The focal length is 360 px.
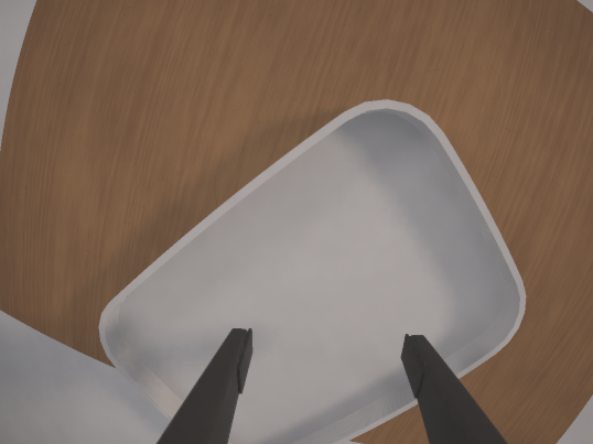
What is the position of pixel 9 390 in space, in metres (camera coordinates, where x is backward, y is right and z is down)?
(-0.204, -0.234, 0.130)

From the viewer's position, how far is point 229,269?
168 mm

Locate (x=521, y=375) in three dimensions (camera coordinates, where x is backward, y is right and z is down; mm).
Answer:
(-180, 141, 93)

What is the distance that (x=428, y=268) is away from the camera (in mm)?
164

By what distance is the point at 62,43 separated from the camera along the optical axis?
0.148m

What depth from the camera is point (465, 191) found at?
0.144 metres

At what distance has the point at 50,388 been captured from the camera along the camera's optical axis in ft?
0.652

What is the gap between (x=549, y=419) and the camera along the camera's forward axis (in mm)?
189

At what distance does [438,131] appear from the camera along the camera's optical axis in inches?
5.29

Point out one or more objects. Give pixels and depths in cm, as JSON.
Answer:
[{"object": "tray", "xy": [324, 288], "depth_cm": 16.8}]

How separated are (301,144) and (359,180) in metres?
0.034

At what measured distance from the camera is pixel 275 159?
0.159 meters

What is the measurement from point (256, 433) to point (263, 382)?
0.042 metres
